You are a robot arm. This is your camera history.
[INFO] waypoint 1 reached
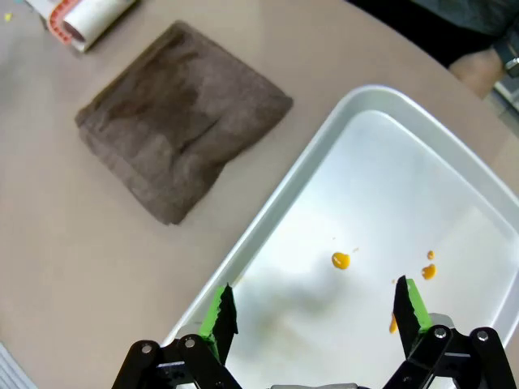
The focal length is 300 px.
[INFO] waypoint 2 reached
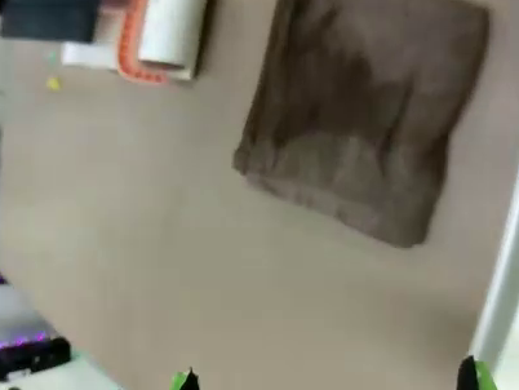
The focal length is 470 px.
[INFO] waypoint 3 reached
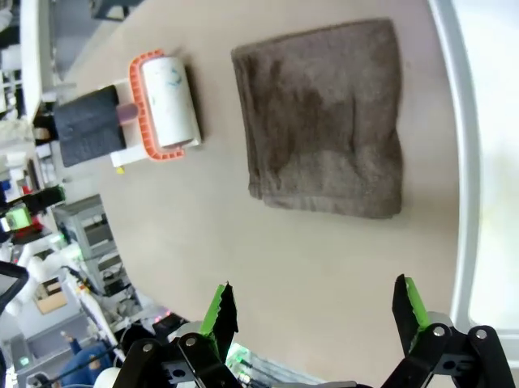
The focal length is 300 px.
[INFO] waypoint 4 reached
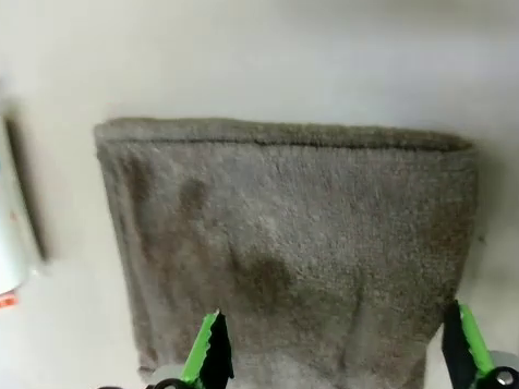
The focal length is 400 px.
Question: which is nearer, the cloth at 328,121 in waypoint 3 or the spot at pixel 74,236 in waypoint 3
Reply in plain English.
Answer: That's the cloth at 328,121 in waypoint 3.

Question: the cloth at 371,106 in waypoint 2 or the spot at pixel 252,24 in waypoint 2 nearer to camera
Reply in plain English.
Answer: The cloth at 371,106 in waypoint 2, it seems.

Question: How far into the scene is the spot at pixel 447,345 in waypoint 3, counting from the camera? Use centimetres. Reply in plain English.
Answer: It's about 6.8 centimetres away.

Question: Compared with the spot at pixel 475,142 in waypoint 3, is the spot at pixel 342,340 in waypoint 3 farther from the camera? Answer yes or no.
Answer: yes

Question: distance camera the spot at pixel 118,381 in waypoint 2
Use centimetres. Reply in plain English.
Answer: Somewhere near 49.5 centimetres.

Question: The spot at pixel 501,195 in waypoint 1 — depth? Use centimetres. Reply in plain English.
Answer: I'd say 23.6 centimetres.

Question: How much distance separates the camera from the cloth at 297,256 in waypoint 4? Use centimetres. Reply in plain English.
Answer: It's roughly 15.6 centimetres from the lens.

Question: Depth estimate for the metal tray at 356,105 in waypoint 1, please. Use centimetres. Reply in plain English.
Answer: It's roughly 25.1 centimetres from the lens.

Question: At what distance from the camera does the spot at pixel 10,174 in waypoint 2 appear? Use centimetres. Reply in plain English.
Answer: Maybe 68.8 centimetres.

